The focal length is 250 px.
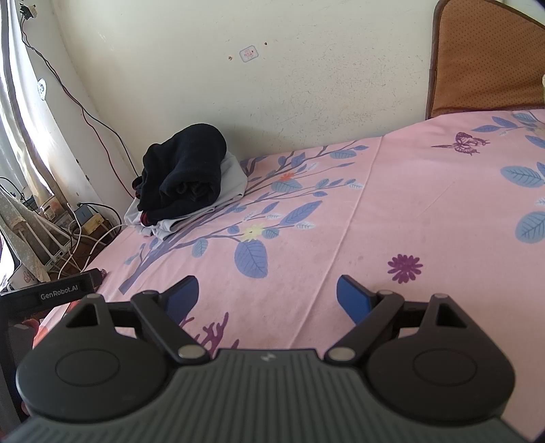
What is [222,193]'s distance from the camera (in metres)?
0.410

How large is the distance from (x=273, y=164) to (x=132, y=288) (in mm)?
318

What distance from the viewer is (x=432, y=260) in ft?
0.466

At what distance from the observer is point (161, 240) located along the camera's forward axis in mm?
405

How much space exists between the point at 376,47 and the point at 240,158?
35.8cm

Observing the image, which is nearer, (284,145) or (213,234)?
(213,234)

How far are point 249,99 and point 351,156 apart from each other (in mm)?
223

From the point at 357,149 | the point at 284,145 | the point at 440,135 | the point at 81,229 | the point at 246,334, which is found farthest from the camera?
the point at 81,229

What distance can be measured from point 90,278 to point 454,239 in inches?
11.12

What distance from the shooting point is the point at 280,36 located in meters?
0.340

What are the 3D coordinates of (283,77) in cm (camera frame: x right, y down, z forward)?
(3.3, -24.2, 39.0)

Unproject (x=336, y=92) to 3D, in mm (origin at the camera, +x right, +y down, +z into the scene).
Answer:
(118, -206, 370)

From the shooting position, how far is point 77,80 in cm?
57.6

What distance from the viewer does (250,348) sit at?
0.158 meters

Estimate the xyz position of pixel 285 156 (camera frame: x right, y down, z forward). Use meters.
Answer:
(0.039, -0.114, 0.461)

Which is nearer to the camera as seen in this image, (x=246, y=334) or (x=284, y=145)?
(x=246, y=334)

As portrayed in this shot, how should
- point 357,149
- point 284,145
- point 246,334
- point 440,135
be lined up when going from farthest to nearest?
point 284,145, point 357,149, point 440,135, point 246,334

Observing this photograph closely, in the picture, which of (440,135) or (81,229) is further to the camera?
(81,229)

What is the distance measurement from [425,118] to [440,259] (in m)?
0.295

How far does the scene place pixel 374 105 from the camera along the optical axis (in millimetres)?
354

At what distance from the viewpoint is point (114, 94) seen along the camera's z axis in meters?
0.573

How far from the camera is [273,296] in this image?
191mm

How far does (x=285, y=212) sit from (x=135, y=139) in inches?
22.94
